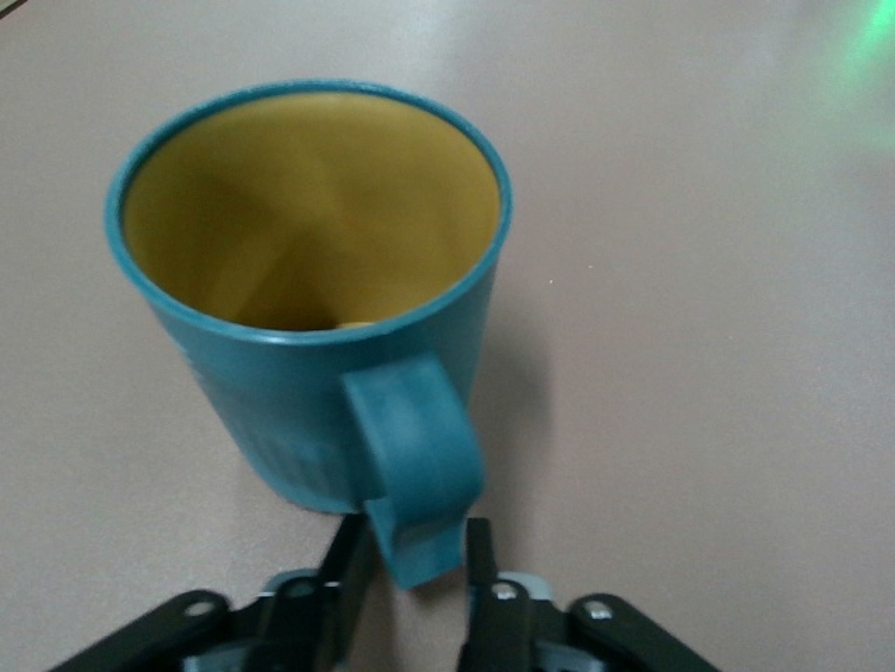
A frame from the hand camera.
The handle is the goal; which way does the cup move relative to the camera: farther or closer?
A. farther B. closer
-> B
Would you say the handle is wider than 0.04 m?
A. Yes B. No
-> B
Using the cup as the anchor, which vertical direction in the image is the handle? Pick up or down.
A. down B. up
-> A
